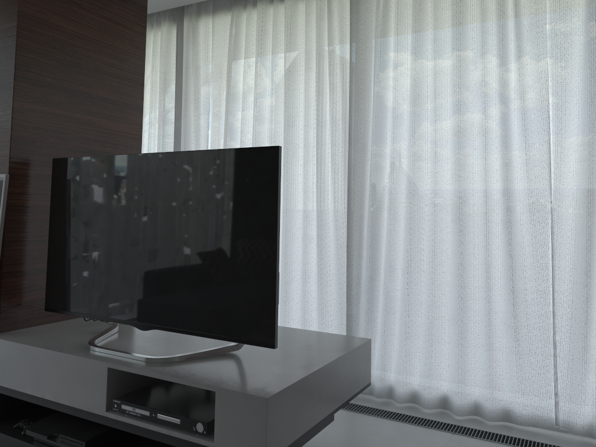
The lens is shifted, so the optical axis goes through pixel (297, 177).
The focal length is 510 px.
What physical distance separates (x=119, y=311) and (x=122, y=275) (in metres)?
0.15

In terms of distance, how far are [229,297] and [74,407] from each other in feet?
2.38

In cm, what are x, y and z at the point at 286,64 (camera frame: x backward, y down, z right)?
(-337, -74, -7)

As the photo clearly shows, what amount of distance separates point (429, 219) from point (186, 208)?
1467 mm

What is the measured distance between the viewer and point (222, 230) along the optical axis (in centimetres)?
191

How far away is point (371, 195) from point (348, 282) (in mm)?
543

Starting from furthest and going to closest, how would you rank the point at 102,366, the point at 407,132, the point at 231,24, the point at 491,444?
the point at 231,24
the point at 407,132
the point at 491,444
the point at 102,366

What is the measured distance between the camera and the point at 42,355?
202 cm

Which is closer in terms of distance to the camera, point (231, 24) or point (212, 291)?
point (212, 291)

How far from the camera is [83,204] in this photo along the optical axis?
2.28 metres

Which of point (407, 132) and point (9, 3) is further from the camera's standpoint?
point (407, 132)

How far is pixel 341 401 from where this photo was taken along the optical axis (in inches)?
78.6

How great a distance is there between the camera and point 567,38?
259 centimetres

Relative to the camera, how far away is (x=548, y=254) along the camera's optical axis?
8.41ft

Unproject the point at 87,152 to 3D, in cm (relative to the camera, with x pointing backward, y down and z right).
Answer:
(-268, -13, -110)

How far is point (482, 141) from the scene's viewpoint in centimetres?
275

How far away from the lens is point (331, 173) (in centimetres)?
323

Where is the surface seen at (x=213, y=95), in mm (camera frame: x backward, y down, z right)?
(-3700, -594, -610)

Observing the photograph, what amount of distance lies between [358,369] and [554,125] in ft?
5.09

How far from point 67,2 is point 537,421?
314 centimetres

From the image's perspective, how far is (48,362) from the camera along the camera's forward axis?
201 centimetres

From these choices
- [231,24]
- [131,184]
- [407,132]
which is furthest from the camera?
[231,24]

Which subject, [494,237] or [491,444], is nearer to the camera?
[491,444]
